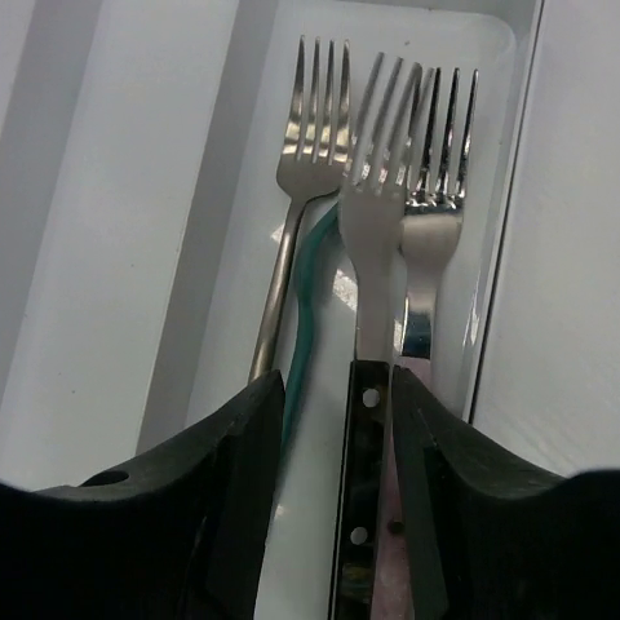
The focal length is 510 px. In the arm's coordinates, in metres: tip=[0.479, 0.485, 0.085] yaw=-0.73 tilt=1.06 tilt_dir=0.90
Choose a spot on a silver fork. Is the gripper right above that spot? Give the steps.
Silver fork: at (317, 145)
Spot straight below the gripper: (348, 383)
Offset right in the picture: about -0.011 m
Offset up in the picture: about 0.091 m
Picture right, in the arm's axes = (cos(yaw), sin(yaw)) = (cos(-0.73), sin(-0.73)) = (0.745, -0.667)
Picture up, in the arm's axes = (-sin(yaw), cos(yaw)) = (0.667, 0.745)
Move = offset right * picture right + offset up * picture up = -0.011 * (0.745, -0.667) + 0.091 * (0.667, 0.745) = (0.053, 0.075) m
Target = tip + move = (0.479, 0.485) + (0.053, 0.075) = (0.532, 0.560) m
Length of the move = sqrt(0.053^2 + 0.075^2) = 0.092 m
Lined up (within 0.02 m)? 0.092 >= 0.02, so no
